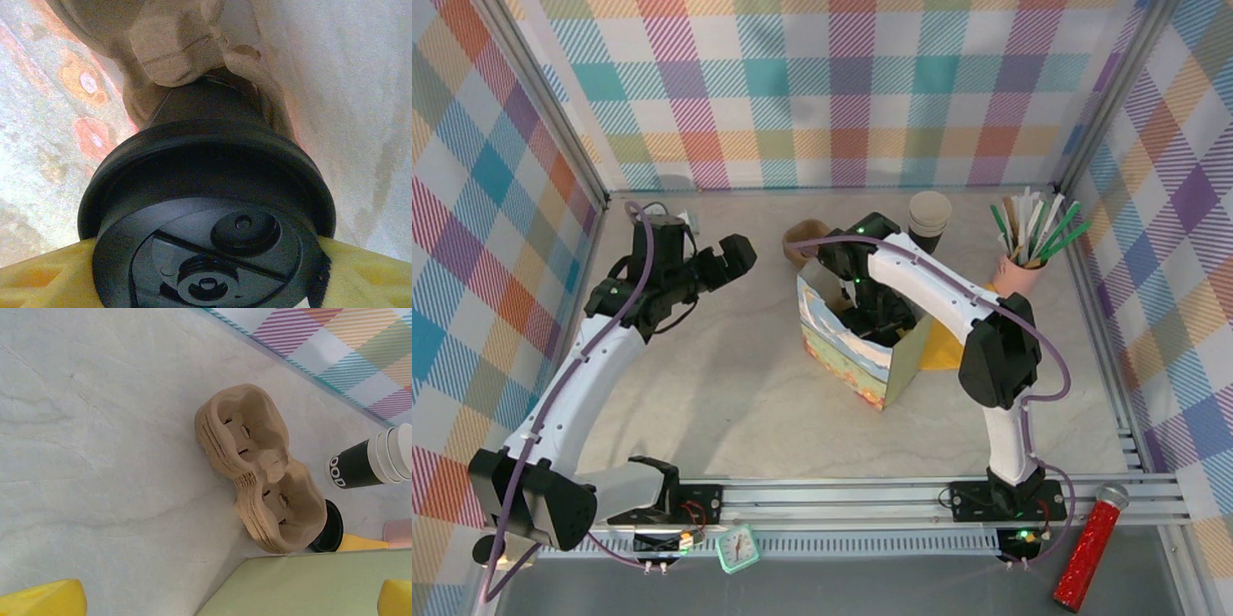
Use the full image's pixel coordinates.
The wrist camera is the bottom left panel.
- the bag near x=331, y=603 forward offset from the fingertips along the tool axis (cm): 9.0
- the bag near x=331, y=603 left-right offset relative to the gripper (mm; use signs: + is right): 76
